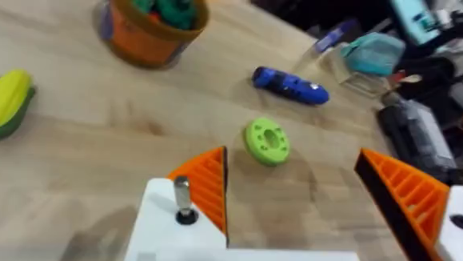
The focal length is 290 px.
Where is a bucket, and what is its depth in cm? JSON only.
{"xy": [146, 42], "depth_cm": 38.2}
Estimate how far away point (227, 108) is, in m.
0.510
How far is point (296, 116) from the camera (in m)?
0.628
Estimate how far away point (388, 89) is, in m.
0.895
